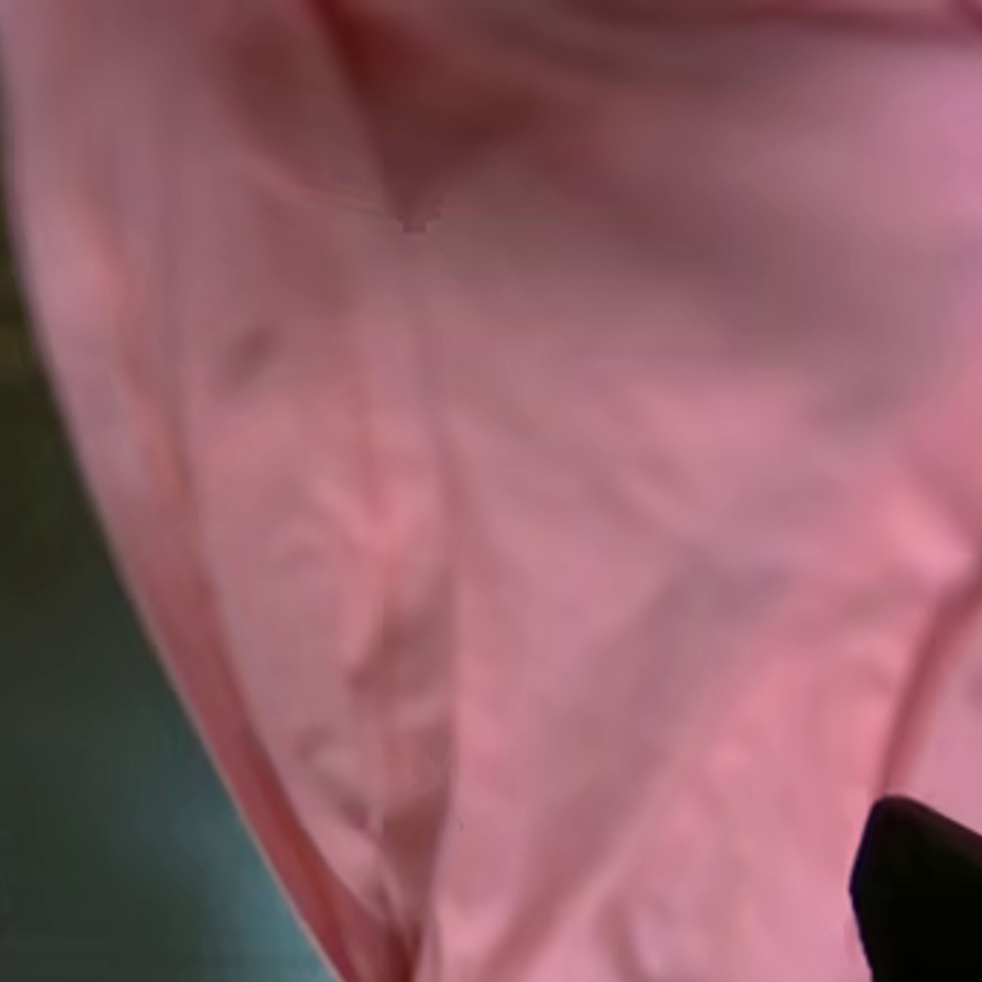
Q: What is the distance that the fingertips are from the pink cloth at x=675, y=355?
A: 148 mm.
